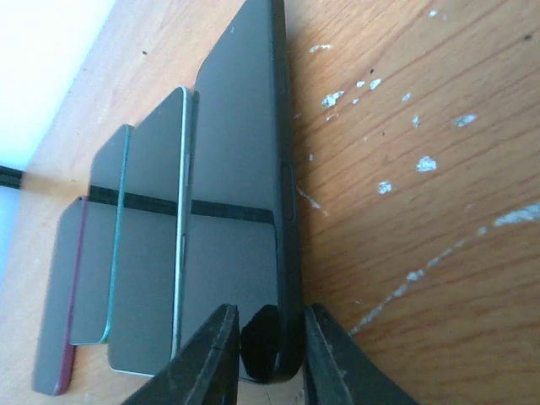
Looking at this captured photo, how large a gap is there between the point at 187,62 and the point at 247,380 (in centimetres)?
18.7

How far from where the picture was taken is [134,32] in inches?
12.46

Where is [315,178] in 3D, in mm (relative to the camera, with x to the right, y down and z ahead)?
(16, -8, 112)

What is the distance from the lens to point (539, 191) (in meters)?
0.068

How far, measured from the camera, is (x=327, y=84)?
11.8 cm

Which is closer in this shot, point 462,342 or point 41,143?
point 462,342

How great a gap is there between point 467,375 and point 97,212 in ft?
0.774

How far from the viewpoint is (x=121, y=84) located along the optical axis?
11.98 inches

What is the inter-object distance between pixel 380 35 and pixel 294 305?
8.9 cm

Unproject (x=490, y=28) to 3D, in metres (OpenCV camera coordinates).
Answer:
(0.057, -0.044, 0.083)

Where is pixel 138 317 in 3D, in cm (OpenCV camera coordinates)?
(-6.2, 5.5, 15.9)

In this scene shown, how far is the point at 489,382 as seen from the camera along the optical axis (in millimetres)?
66

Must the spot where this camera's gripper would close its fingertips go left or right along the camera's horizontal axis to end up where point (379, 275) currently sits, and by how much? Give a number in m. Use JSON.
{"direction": "right", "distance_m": 0.029}

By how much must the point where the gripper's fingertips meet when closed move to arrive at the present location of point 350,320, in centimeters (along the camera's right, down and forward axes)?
(2.2, -0.3, -0.4)

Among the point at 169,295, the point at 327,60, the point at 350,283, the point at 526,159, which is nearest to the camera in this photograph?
the point at 526,159

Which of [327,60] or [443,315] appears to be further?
[327,60]

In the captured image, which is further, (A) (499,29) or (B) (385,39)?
(B) (385,39)

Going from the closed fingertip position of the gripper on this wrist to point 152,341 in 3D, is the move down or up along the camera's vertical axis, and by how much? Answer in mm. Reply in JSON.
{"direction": "down", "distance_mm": 26}

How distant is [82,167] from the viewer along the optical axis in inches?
13.10

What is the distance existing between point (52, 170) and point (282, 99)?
44.1cm

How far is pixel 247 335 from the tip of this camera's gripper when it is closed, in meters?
0.010

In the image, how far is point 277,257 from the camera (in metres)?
0.097

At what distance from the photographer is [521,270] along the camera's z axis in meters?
0.067

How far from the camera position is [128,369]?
155mm

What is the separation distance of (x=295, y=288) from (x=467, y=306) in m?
0.043

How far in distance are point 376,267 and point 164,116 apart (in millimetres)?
148

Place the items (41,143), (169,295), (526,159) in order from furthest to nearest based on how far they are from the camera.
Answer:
1. (41,143)
2. (169,295)
3. (526,159)
